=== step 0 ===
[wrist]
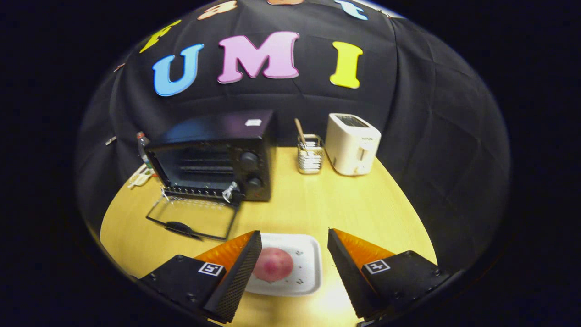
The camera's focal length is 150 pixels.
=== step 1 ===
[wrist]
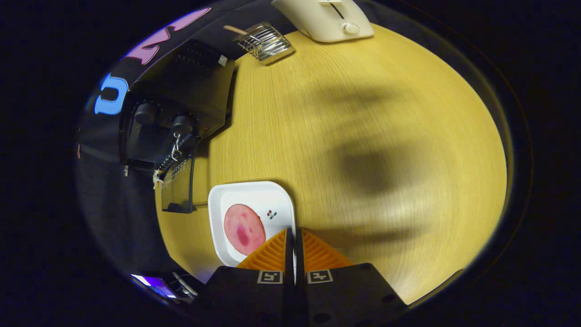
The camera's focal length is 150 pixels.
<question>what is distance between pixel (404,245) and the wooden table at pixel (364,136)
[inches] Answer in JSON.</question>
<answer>{"result_in": 5.5}</answer>
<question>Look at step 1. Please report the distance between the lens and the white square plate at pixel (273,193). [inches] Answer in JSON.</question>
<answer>{"result_in": 6.5}</answer>
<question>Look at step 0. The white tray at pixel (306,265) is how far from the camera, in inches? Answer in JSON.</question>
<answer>{"result_in": 8.4}</answer>
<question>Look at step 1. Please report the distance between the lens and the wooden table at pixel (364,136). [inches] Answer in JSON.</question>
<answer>{"result_in": 5.1}</answer>
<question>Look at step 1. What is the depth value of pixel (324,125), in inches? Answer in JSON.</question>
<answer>{"result_in": 5.9}</answer>
